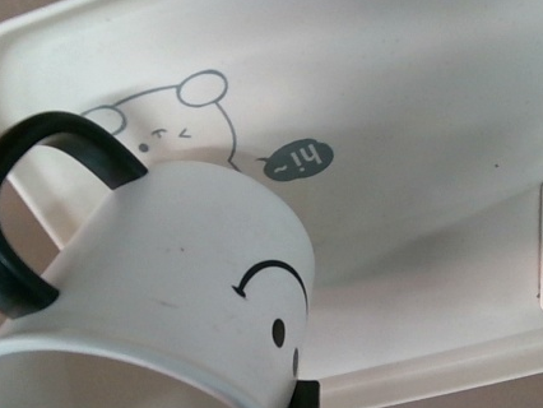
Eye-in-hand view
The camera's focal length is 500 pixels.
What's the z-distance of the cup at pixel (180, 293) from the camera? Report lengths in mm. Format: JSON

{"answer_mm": 124}

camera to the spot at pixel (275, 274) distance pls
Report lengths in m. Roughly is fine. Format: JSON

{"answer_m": 0.15}

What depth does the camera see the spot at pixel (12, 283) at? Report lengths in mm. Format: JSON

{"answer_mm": 112}

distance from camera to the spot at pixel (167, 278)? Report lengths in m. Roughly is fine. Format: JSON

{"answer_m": 0.13}

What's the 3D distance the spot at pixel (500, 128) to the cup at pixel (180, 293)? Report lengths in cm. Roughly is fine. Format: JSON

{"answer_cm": 13}

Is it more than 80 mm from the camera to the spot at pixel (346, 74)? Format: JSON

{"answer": true}

